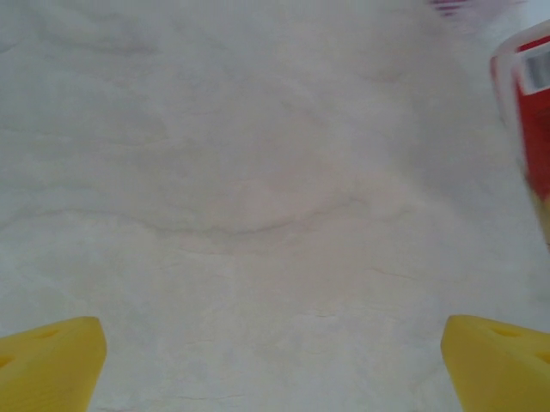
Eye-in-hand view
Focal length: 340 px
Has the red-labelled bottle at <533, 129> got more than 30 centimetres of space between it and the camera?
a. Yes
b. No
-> b
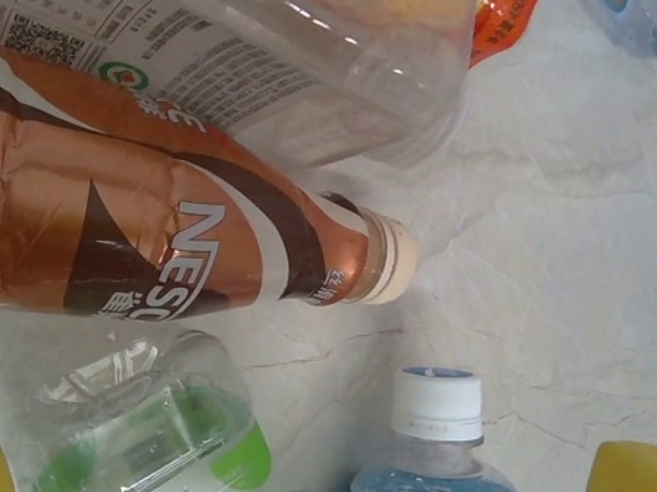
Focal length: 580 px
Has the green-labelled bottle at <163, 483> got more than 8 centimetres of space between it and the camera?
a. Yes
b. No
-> a
